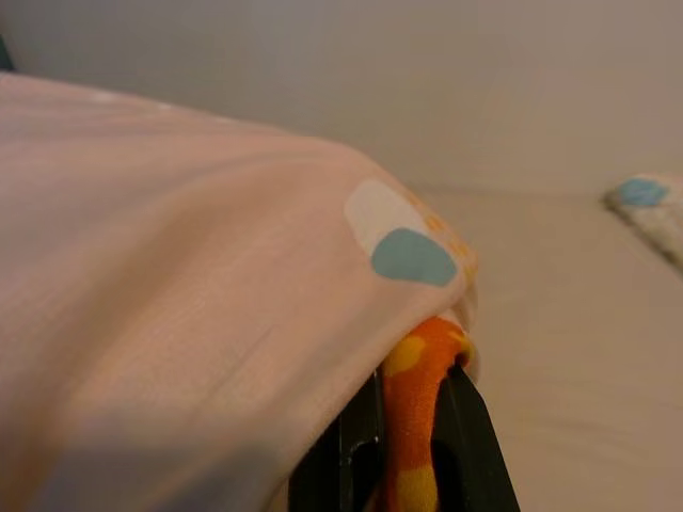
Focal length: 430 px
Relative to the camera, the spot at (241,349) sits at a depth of 65 mm.
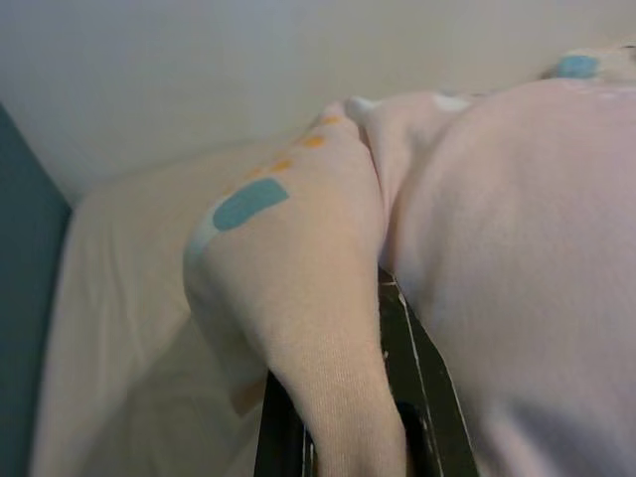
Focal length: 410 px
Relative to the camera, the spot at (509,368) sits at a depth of 72 mm.
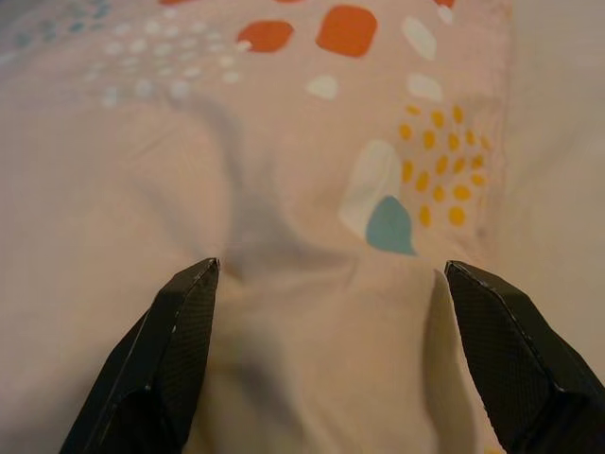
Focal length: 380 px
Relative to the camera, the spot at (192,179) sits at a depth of 117 mm.
